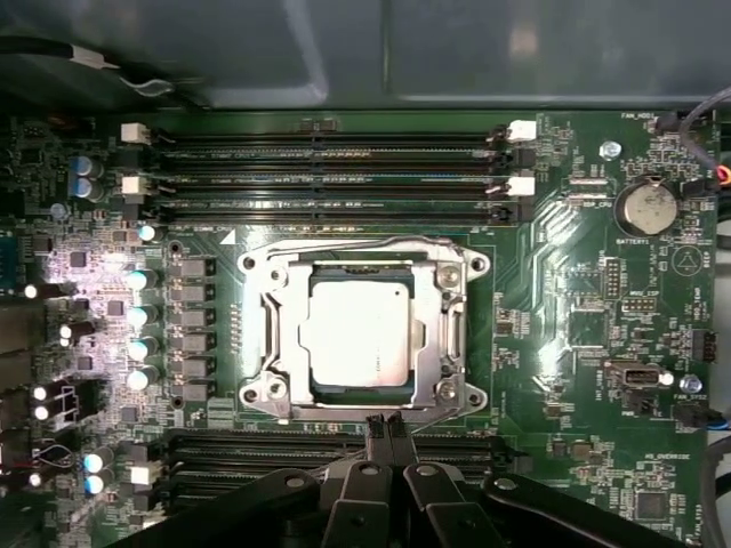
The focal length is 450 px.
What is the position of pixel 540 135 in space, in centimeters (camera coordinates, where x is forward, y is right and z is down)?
(18.2, 7.2, -6.0)

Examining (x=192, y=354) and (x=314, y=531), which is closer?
(x=314, y=531)

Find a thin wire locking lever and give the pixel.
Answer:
(356, 246)

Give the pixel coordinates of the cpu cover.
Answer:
(280, 331)

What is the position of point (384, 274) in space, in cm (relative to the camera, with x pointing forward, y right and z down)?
(18.2, 0.8, -0.3)

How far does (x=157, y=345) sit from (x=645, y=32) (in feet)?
0.672

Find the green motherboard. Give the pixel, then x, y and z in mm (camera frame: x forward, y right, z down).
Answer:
(571, 344), at (185, 86, 25)

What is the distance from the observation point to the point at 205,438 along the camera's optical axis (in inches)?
7.40

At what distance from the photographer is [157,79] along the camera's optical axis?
0.163 metres

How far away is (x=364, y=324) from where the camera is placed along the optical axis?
0.180m

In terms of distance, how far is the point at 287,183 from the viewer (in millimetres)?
185

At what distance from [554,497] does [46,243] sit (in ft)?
0.692

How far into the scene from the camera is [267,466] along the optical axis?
0.189 m

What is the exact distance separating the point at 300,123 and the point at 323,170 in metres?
0.022

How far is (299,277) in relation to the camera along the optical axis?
0.594 ft

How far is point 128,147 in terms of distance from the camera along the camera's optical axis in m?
0.180

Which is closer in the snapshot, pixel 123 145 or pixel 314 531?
pixel 314 531

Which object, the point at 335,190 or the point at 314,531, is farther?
the point at 335,190

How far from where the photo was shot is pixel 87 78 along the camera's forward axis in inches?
6.27

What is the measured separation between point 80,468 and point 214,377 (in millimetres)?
74
